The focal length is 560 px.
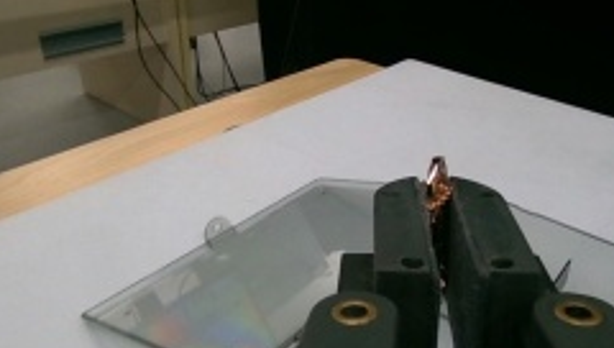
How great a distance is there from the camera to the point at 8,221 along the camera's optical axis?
0.363 meters

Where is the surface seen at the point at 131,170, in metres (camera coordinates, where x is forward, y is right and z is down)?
(0.419, -0.124, -0.002)

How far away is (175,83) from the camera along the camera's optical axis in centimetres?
167.6

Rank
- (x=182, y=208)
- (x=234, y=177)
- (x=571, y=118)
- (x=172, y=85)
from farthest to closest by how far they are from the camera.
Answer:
1. (x=172, y=85)
2. (x=571, y=118)
3. (x=234, y=177)
4. (x=182, y=208)

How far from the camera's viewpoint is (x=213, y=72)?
1.899 meters

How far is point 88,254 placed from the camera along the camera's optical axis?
0.335 metres

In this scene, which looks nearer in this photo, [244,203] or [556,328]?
[556,328]

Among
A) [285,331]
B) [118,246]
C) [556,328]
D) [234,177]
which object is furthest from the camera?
[234,177]

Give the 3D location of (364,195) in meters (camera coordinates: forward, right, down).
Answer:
(0.391, 0.042, 0.016)

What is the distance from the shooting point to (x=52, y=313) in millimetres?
293

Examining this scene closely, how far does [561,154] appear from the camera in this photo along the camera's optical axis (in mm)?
452

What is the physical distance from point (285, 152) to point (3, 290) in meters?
0.213

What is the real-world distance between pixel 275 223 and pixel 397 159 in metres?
0.130

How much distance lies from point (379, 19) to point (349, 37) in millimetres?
109

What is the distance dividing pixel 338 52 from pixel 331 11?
3.80 inches

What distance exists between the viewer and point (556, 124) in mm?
507

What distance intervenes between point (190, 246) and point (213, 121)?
0.205 meters

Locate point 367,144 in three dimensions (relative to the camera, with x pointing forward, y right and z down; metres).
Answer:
(0.463, 0.051, -0.024)

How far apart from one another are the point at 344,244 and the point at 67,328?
0.154 metres

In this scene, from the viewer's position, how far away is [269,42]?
1.475 metres

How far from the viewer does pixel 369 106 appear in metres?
0.534

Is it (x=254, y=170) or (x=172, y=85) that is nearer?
(x=254, y=170)

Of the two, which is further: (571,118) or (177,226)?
(571,118)
